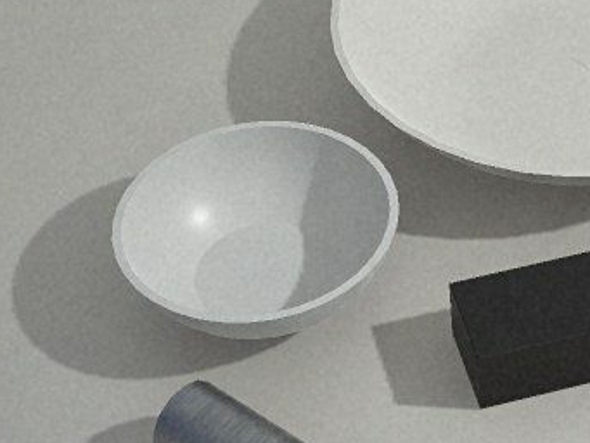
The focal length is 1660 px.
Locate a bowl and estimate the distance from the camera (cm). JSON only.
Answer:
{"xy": [585, 23], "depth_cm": 64.9}

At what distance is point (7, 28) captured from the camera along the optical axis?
0.693 meters

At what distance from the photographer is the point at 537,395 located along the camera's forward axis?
523mm

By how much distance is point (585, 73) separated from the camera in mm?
627

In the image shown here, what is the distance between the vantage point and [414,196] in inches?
23.43

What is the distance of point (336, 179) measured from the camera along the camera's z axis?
0.579 metres
